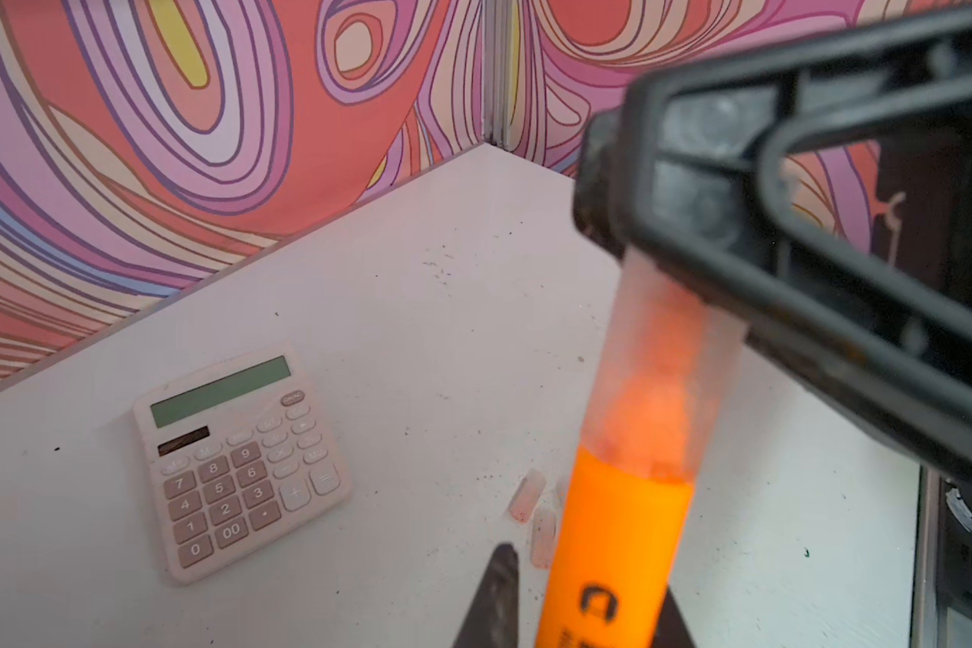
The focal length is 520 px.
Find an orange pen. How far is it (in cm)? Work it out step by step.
Pixel: (667, 422)
Edges: (566, 499), (682, 528)
Apparent size = √((682 - 566)² + (528 - 499)²) = 120 px
True size ≈ 1.5 cm
Depth = focal length · true size / apparent size = 520 · 1.5 / 120 = 6.5 cm
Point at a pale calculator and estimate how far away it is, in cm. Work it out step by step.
Pixel: (247, 471)
Edges: (193, 373), (268, 542)
Apparent size = √((268 - 193)² + (542 - 373)²) = 185 px
True size ≈ 14.7 cm
Depth = focal length · true size / apparent size = 520 · 14.7 / 185 = 41.3 cm
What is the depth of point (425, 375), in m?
0.50
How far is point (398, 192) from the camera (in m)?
0.75
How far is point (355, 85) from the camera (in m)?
0.68
